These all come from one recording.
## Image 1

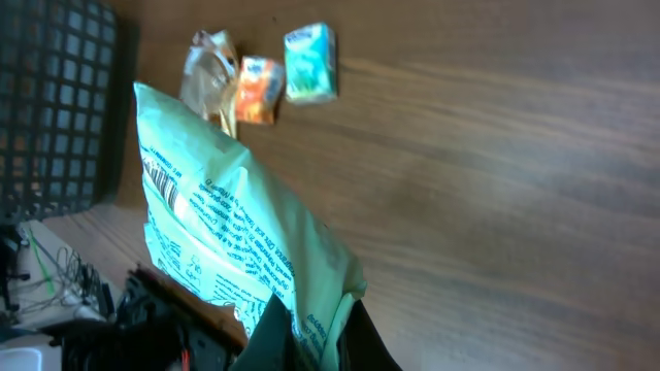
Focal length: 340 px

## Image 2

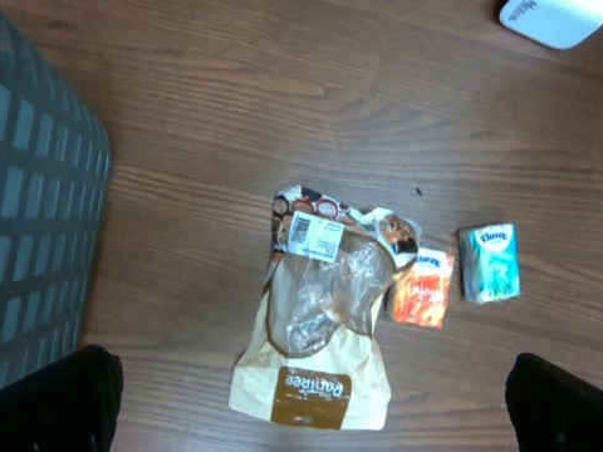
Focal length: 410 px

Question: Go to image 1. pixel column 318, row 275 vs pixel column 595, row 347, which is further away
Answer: pixel column 595, row 347

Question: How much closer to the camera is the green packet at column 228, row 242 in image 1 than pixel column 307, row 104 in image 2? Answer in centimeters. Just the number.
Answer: 31.7

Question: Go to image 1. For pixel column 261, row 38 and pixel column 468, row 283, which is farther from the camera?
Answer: pixel column 261, row 38

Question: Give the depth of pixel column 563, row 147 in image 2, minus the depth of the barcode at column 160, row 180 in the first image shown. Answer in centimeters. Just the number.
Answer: 32.8

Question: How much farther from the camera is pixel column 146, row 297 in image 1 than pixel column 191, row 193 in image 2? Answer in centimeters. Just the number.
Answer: 8.5

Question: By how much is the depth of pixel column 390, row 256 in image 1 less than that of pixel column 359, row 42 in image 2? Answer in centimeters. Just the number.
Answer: 8.9

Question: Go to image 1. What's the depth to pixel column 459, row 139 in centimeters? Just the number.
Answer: 29.3

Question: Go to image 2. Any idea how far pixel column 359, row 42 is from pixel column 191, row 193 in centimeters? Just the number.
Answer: 22.8

